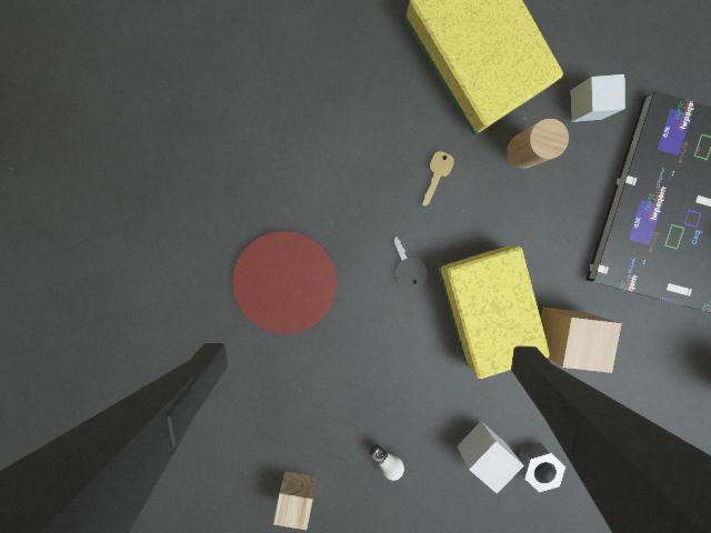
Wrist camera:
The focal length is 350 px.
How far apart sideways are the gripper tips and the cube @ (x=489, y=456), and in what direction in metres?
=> 0.103 right
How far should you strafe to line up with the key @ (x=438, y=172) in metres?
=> 0.060 right
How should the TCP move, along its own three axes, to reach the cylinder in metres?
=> 0.128 right, then 0.071 up, then 0.185 forward
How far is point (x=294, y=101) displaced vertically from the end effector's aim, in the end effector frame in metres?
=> 0.106 up
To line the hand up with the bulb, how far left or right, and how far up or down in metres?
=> 0.021 right, then 0.193 down
